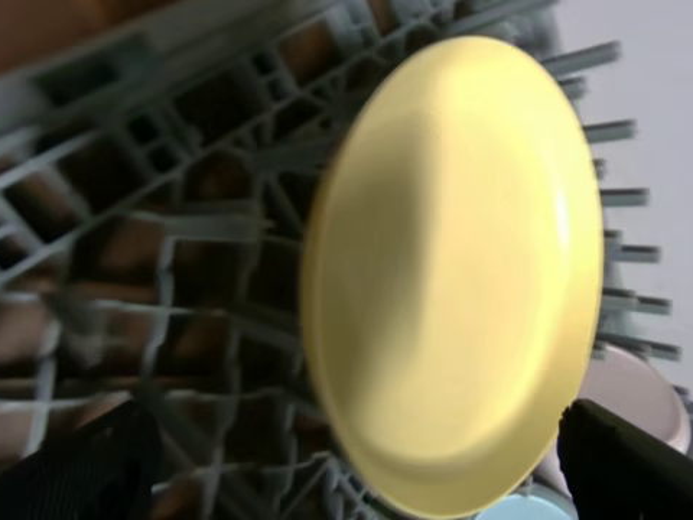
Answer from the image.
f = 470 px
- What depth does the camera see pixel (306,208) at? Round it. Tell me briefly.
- Measured from the camera, pixel (306,208) is 10 inches away.
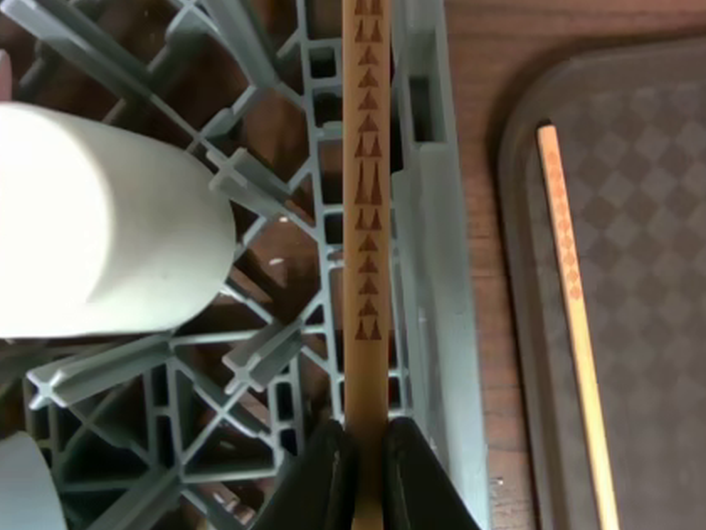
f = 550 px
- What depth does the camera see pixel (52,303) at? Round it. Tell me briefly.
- Measured from the camera, pixel (52,303) is 5 inches away.
